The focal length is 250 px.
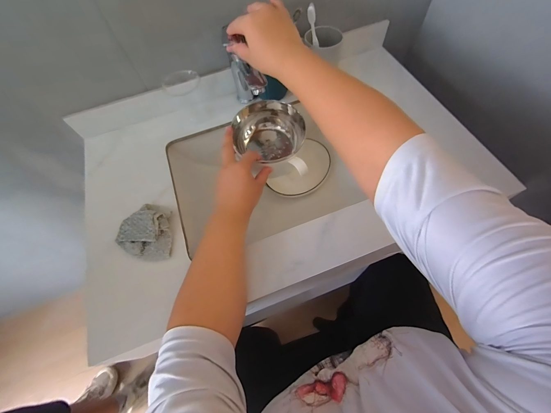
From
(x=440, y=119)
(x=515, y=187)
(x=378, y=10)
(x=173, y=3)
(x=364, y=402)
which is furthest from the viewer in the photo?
(x=173, y=3)

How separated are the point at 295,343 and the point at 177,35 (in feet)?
3.479

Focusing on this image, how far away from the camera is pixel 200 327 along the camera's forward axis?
1.043 ft

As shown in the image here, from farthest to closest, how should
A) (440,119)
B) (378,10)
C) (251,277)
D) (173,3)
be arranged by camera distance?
(173,3), (378,10), (440,119), (251,277)

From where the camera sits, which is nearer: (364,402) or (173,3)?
(364,402)

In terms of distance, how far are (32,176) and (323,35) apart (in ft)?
4.155

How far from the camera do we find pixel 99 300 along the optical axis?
16.31 inches

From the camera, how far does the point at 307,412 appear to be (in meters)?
0.263

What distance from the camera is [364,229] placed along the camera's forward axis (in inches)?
16.72

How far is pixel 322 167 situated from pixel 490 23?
48.7 cm

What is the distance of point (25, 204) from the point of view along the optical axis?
102.3 centimetres

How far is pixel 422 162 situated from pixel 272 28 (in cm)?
28.7

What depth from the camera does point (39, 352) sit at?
1042mm

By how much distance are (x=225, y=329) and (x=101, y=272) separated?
26.1 cm

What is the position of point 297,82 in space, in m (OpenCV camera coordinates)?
(0.033, -0.183, 0.362)

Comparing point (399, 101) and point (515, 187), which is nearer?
point (515, 187)

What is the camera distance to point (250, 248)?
1.376ft

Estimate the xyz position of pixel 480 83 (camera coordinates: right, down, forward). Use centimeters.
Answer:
(52.9, -31.7, 63.3)

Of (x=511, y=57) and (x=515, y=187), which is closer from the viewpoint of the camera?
(x=515, y=187)

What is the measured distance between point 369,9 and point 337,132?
1.601ft

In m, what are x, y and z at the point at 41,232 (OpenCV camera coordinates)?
(-1.036, 0.115, 1.089)

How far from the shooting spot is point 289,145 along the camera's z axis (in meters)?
0.563

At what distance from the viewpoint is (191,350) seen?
0.297m
